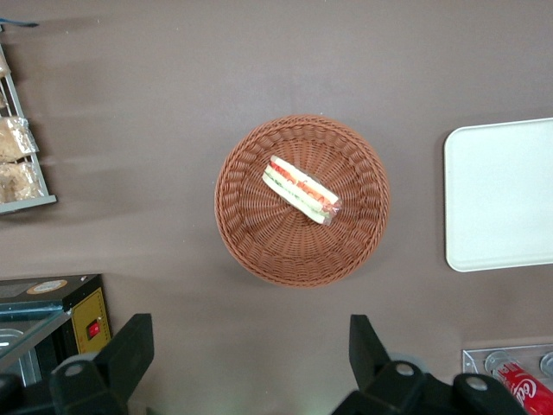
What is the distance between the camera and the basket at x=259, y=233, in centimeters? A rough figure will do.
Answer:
61 centimeters.
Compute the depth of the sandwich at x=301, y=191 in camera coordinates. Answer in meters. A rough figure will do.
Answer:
0.51 meters.
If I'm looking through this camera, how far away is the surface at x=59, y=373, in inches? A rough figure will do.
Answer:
4 inches.
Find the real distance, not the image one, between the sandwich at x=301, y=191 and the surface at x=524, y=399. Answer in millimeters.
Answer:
526 millimeters.
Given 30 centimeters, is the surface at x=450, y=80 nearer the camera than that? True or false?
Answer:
False.
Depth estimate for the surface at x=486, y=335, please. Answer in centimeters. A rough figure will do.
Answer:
66 centimeters.
